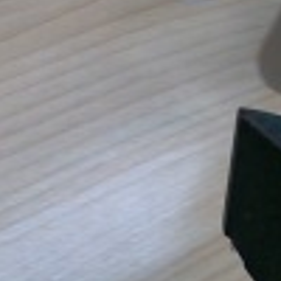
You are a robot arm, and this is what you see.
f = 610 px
the spot at (1, 54) observed depth ... 7.6 in
est. distance the spot at (153, 60) to the spot at (40, 175) ... 2.6 in
the spot at (242, 6) vs the spot at (153, 60) nearer ... the spot at (153, 60)
